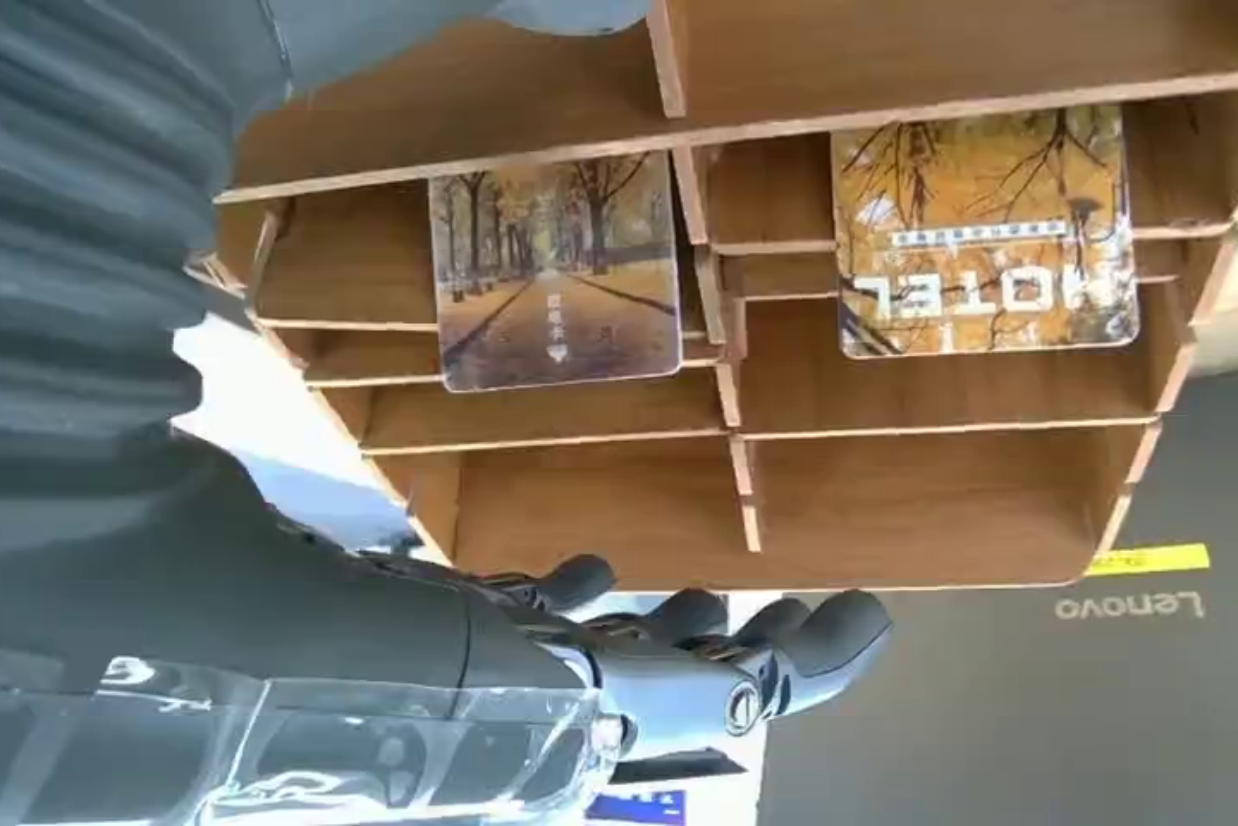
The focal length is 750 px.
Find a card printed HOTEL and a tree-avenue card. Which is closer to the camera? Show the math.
Card printed HOTEL: pixel (987, 234), depth ≈ 14.6 cm
Tree-avenue card: pixel (552, 265), depth ≈ 17.1 cm
Comparison: 14.6 < 17.1
Closer to the camera: card printed HOTEL
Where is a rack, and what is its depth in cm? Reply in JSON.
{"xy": [937, 499], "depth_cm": 23.5}
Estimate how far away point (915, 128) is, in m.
0.151
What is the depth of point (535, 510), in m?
0.261
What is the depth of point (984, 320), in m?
0.145
